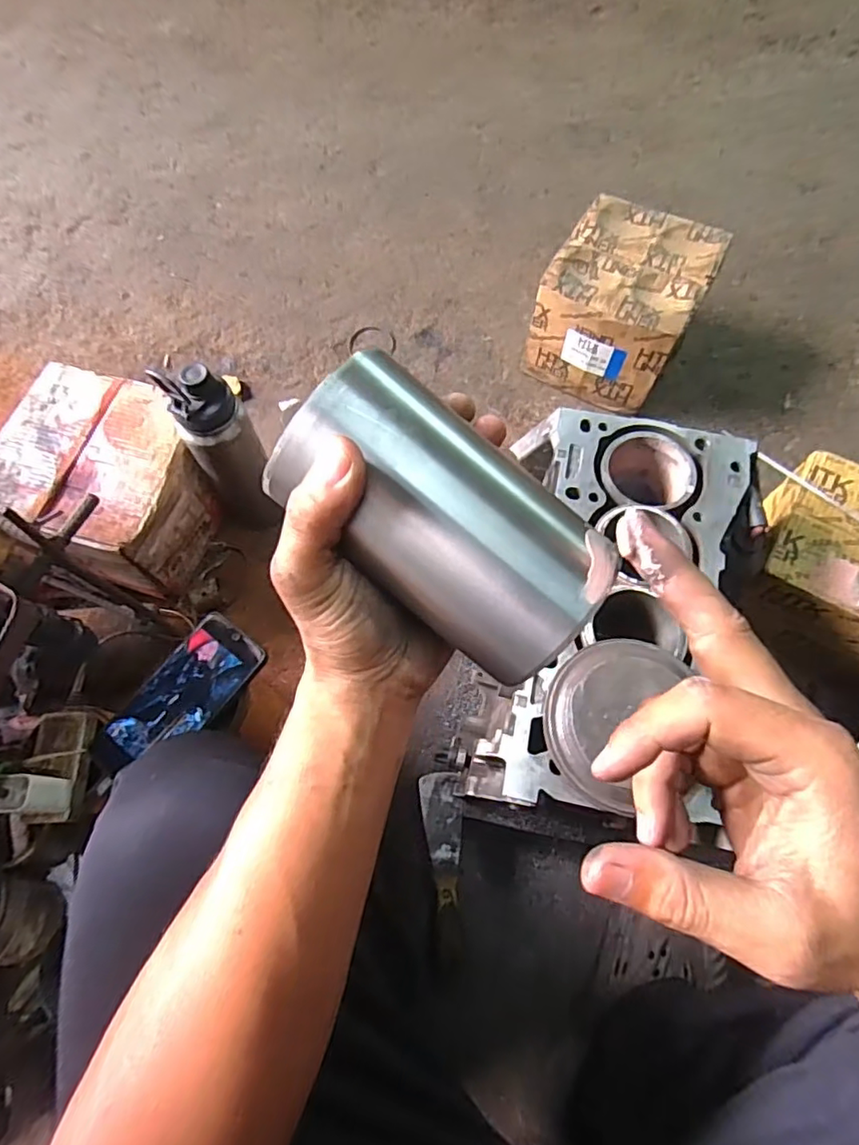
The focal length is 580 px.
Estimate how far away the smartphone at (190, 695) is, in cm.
54.7
